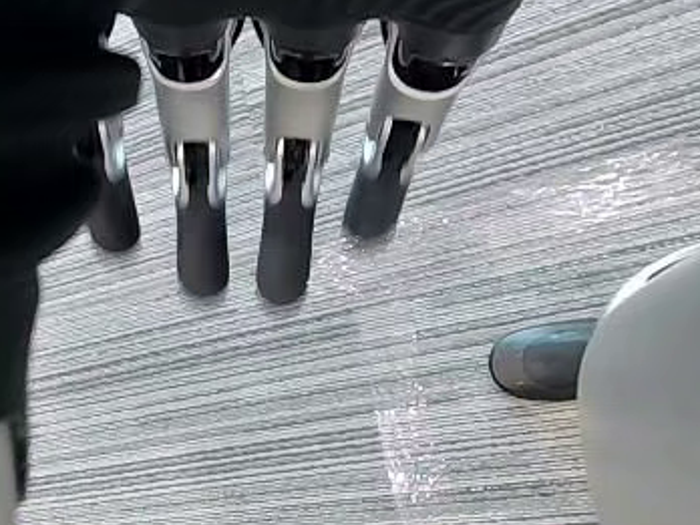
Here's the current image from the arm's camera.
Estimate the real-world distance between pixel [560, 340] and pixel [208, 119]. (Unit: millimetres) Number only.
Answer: 455
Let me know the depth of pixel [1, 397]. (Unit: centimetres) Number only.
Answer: 5.6
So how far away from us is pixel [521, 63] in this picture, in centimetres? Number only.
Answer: 57.0
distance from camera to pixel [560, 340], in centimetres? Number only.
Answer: 52.7
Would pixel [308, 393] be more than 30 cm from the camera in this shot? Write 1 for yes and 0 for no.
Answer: 1
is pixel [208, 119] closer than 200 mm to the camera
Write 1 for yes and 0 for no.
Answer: 1
